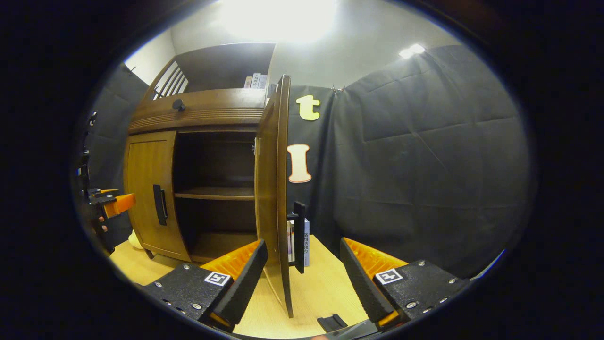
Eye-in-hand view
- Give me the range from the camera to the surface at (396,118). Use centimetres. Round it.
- 67 cm
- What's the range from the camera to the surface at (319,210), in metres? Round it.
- 1.11 m
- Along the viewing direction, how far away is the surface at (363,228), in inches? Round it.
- 30 in
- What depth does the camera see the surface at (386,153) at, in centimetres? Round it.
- 72 cm
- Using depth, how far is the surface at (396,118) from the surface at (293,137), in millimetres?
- 759 mm
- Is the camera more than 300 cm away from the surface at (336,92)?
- nope
